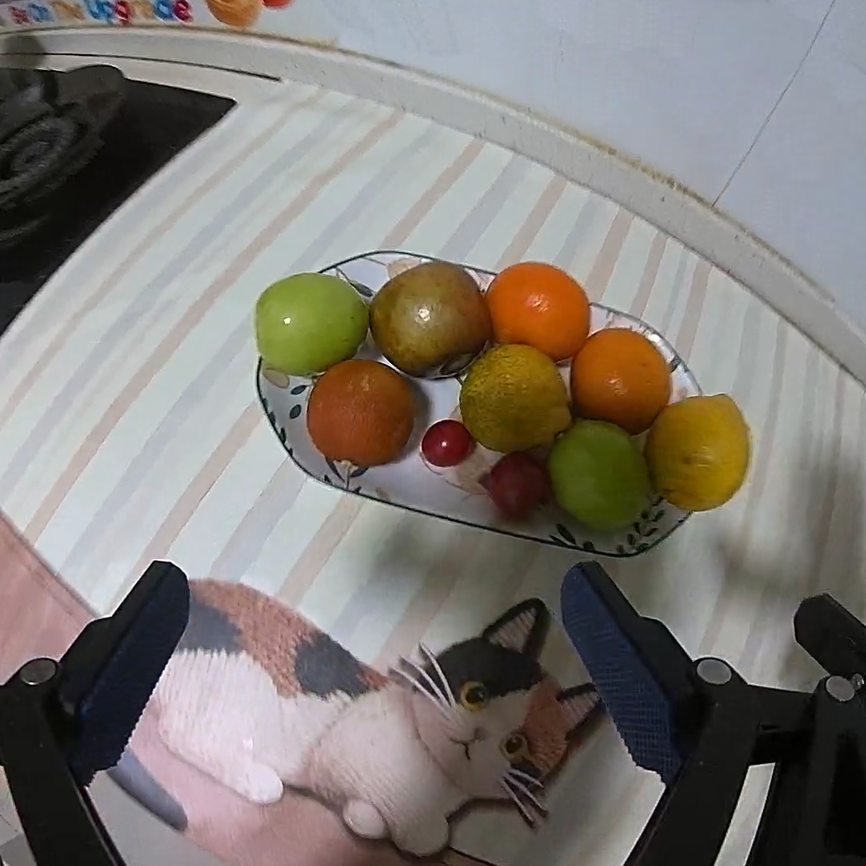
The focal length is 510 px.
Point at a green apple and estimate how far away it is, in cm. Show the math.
Location: (312, 323)
Edge pixels: (253, 325), (369, 325)
Size in pixels = 369 − 253 = 116 px
Physical size ≈ 6.0 cm
Depth = focal length × physical size / size in pixels = 510 × 6.0 / 116 = 26.4 cm
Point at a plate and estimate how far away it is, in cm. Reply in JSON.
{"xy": [424, 489], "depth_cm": 26.7}
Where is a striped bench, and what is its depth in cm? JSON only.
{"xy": [171, 375], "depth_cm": 31.1}
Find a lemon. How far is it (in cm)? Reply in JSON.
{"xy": [695, 452], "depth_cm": 21.6}
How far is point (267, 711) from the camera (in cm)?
23.8
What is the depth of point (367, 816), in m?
0.216
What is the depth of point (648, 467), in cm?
24.1
